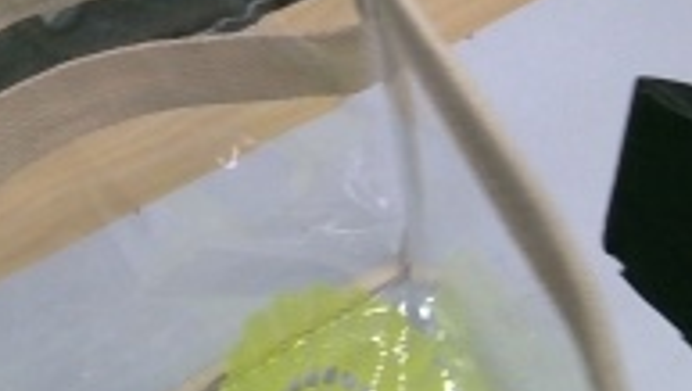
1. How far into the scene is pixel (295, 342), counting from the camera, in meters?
0.321 m.
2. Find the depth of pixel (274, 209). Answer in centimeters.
36.4 cm.
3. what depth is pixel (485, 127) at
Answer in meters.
0.135 m.
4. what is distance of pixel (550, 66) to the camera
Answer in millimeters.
414 mm.
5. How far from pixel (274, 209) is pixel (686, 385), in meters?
0.173 m.
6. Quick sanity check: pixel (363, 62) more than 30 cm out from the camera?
No.
